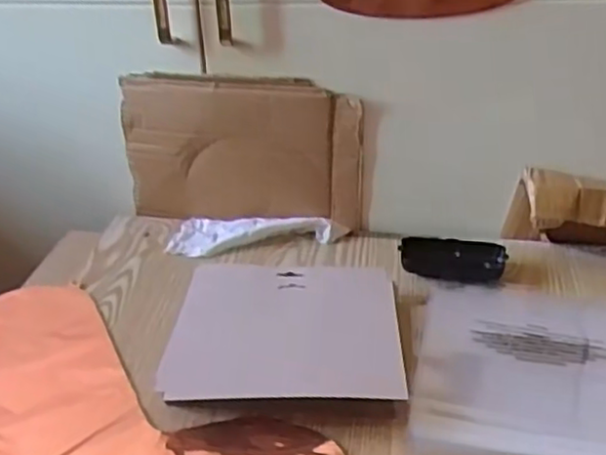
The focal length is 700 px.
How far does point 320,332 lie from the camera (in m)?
0.64

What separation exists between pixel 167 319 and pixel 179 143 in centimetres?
24.5

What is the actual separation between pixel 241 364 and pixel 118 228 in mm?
336

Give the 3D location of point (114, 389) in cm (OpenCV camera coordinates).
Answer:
(-16.5, 14.1, 61.1)

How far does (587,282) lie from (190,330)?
41.8 cm

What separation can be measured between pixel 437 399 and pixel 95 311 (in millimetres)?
358

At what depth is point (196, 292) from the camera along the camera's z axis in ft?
2.26

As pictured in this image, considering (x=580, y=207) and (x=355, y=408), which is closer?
(x=355, y=408)

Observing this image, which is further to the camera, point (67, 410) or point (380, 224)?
point (380, 224)

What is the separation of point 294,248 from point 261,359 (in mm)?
222

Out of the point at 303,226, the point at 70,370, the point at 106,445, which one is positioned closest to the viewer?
the point at 106,445

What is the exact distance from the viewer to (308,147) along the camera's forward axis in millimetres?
822

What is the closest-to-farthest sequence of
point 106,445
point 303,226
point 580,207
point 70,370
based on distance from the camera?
point 106,445, point 70,370, point 580,207, point 303,226

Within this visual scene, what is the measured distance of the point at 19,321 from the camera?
27.64 inches

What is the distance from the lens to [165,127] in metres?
0.84

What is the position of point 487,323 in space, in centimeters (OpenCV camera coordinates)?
(17.8, 9.3, 67.3)

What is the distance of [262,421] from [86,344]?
20.1cm

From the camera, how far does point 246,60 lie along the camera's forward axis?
30.77 inches

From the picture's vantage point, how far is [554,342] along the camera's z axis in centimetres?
64.6

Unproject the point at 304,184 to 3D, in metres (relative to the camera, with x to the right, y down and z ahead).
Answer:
(0.002, -0.053, 0.856)

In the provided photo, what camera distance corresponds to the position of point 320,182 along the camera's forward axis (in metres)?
0.85

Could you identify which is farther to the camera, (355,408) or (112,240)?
(112,240)

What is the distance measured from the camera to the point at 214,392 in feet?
1.91
